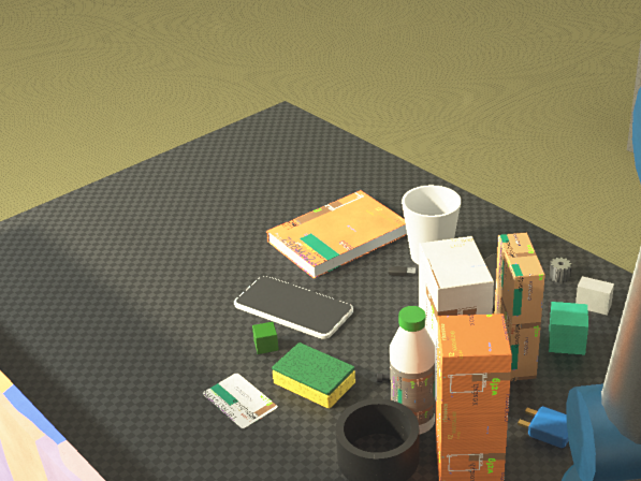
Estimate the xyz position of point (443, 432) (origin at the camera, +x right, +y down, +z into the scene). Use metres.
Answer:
(0.130, 0.202, 1.069)

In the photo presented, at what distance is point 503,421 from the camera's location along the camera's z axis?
1.06 meters

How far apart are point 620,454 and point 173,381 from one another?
1.908 ft

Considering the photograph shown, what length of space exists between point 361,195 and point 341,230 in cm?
9.9

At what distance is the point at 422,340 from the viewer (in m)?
1.13

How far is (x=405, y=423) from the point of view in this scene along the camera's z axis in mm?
1166

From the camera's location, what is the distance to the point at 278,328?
1.37m

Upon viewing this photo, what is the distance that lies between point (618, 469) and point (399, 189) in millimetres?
764

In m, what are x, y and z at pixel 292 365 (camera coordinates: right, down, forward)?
(-0.035, 0.155, 1.268)

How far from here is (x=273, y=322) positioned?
1340mm

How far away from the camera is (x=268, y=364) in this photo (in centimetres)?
131.4

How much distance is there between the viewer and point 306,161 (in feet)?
5.70

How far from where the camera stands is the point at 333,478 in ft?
3.77

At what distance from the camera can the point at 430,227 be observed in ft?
4.65

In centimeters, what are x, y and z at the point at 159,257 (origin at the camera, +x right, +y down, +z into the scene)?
(-24.0, 2.5, 152.8)

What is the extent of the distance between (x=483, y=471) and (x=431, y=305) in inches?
7.94
